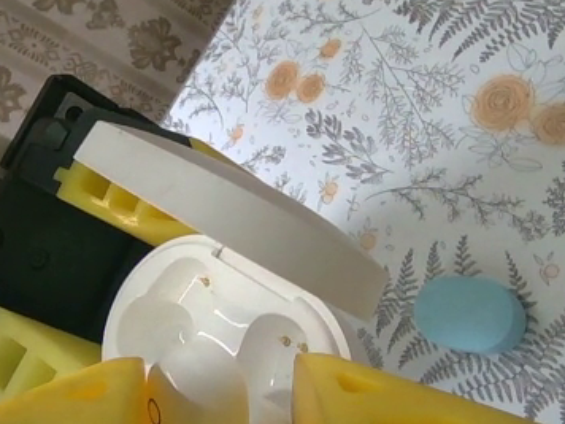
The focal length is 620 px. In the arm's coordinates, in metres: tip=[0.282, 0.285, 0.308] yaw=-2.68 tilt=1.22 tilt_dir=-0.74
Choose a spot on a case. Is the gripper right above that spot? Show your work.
Case: at (235, 318)
Going straight down, the gripper lands at: (267, 398)
Gap right in the picture ≈ -0.006 m
Gap up in the picture ≈ 0.015 m
Picture right, in the arm's axes = (cos(yaw), sin(yaw)) = (cos(-2.68), sin(-2.68)) = (-0.895, -0.445)
Picture up, in the arm's axes = (-sin(yaw), cos(yaw)) = (0.445, -0.895)
Move = gap right × picture right + gap up × picture up = -0.006 × (-0.895, -0.445) + 0.015 × (0.445, -0.895) = (0.012, -0.011) m
New position = tip + move = (0.282, 0.285) + (0.012, -0.011) = (0.294, 0.274) m
Distance to move = √(0.012² + (-0.011)²) = 0.016 m
Lined up (within 0.02 m)? 0.016 < 0.02, so yes
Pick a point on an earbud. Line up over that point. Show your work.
Earbud: at (213, 413)
Going straight down, the gripper lands at: (267, 398)
Gap right in the picture ≈ -0.009 m
Gap up in the picture ≈ -0.001 m
Picture right, in the arm's axes = (cos(yaw), sin(yaw)) = (cos(-2.68), sin(-2.68)) = (-0.895, -0.445)
Picture up, in the arm's axes = (-sin(yaw), cos(yaw)) = (0.445, -0.895)
Move = gap right × picture right + gap up × picture up = -0.009 × (-0.895, -0.445) + (-0.001) × (0.445, -0.895) = (0.008, 0.005) m
New position = tip + move = (0.282, 0.285) + (0.008, 0.005) = (0.290, 0.290) m
Distance to move = √(0.008² + 0.005²) = 0.009 m
Lined up already (within 0.02 m)? 0.009 < 0.02, so yes
